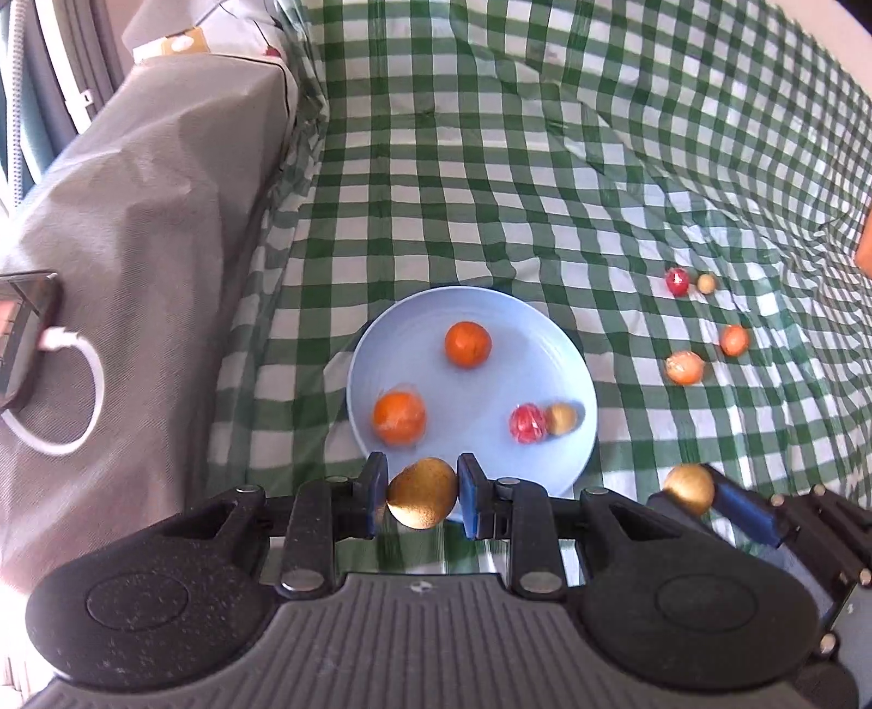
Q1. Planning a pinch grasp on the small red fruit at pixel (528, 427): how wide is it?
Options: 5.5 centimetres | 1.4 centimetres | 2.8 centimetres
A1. 2.8 centimetres

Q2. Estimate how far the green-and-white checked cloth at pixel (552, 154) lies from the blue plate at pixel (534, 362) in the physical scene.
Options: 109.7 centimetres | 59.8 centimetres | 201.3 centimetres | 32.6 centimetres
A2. 32.6 centimetres

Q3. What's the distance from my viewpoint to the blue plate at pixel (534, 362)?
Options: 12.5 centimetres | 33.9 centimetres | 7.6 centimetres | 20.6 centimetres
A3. 33.9 centimetres

